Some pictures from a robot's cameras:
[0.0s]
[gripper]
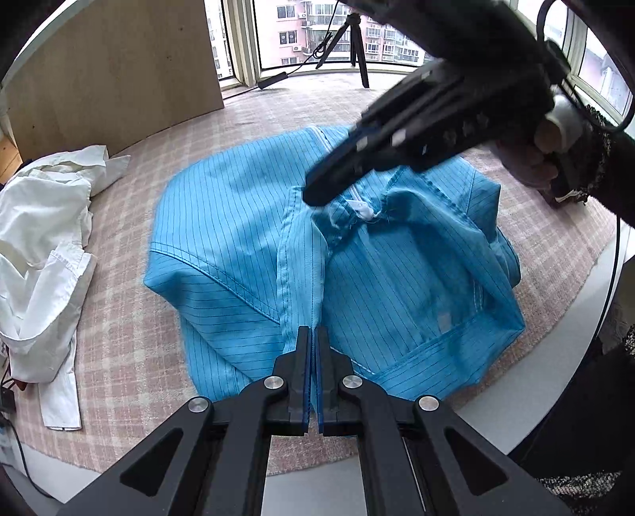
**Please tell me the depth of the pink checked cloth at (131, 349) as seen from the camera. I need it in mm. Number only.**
174

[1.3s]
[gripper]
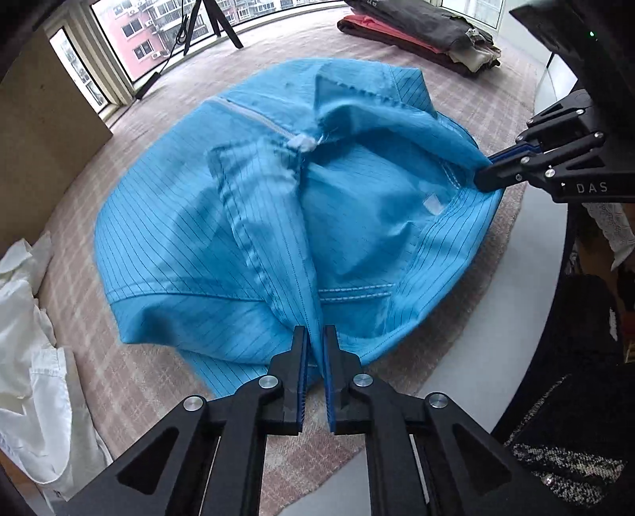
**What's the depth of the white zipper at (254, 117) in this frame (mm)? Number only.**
170

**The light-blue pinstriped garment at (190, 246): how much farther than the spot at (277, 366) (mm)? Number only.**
46

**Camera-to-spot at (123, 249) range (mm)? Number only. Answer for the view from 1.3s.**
134

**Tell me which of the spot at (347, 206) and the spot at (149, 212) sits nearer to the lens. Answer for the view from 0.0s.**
spot at (347, 206)

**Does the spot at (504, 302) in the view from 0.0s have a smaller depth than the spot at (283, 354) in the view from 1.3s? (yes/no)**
No

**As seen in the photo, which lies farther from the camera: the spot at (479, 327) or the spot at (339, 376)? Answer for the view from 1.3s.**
spot at (479, 327)

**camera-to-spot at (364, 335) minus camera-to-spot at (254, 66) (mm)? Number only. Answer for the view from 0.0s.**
-290

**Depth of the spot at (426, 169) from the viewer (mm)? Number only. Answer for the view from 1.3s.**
162

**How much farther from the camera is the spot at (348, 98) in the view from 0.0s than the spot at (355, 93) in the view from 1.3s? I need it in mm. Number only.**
245

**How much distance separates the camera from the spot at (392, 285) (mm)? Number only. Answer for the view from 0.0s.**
161

